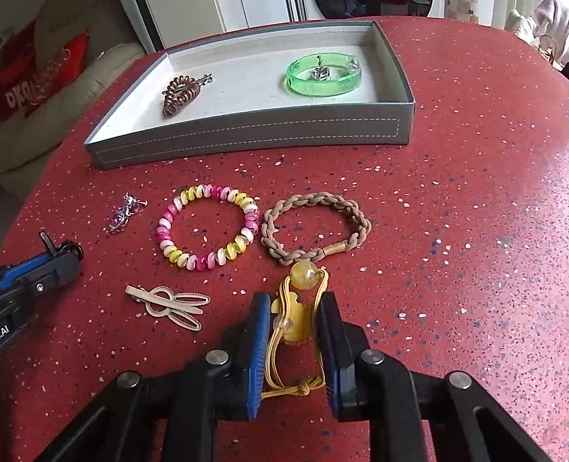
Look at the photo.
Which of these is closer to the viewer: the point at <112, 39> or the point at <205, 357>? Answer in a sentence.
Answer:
The point at <205, 357> is the nearer one.
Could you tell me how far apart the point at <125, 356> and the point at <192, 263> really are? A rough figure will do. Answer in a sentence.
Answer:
I'd say 0.07 m.
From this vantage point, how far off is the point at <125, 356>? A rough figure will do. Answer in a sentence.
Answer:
I'd say 0.15 m.
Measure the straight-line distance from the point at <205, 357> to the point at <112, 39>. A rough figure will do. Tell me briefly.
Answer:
approx 1.52 m
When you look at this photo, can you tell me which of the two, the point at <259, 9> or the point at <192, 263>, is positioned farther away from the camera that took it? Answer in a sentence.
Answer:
The point at <259, 9> is further.
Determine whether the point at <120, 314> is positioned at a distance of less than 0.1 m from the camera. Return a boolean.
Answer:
false
